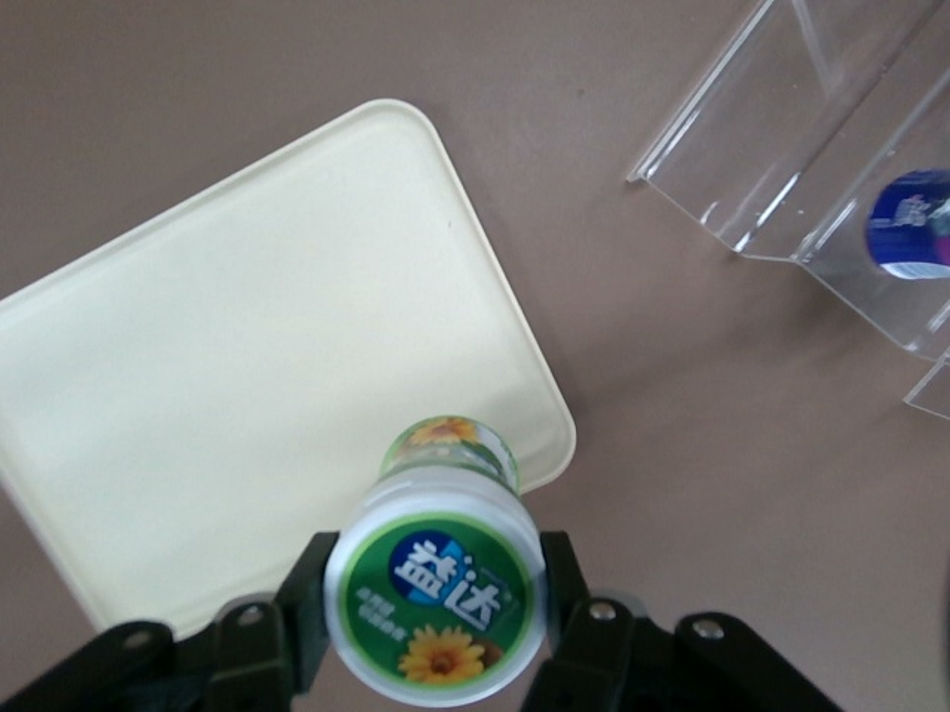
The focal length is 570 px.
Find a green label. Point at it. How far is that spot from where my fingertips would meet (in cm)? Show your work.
Where the fingertips would meet: at (445, 553), depth ≈ 15.5 cm
Green label: at (437, 601), depth ≈ 13.5 cm
Ahead = object depth - fingertip depth = 13.5 - 15.5 = -2.0 cm
Right of the fingertips ≈ -0.1 cm
Down from the fingertips ≈ 0.5 cm
Distance = sqrt(ahead^2 + right^2 + down^2) = sqrt((-2.0)^2 + (-0.1)^2 + 0.5^2) = 2.1 cm
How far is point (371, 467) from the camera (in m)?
0.39
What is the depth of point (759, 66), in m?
0.34
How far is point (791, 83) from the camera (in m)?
0.34
